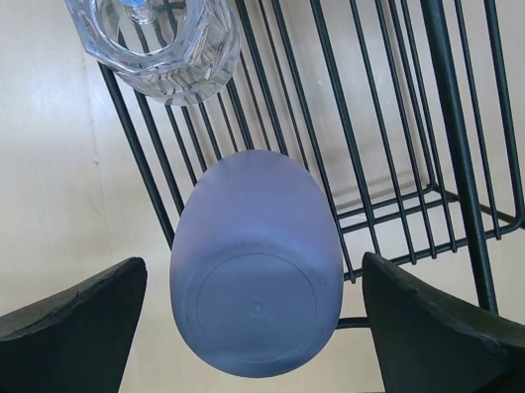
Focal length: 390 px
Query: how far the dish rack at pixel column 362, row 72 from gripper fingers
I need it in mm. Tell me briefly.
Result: About 248 millimeters.
